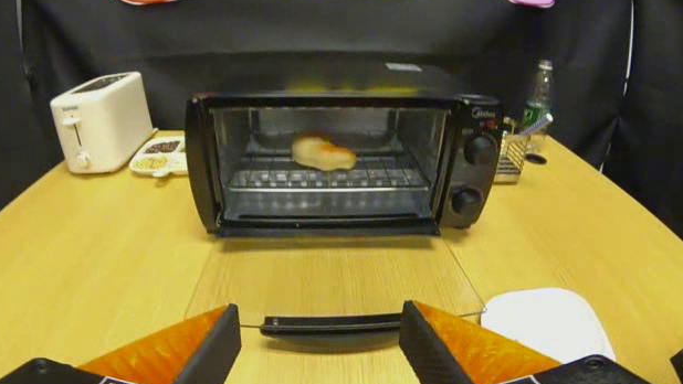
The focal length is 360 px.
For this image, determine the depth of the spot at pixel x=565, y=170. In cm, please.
Around 55.7 centimeters.
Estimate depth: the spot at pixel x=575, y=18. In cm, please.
Around 67.5 centimeters.
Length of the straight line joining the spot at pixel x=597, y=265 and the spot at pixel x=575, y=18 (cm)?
Around 76.8 centimeters.
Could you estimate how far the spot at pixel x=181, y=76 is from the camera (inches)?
Around 27.3 inches.
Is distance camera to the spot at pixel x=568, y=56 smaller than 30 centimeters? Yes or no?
No.
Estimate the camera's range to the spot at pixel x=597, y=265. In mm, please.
Around 340 millimeters.
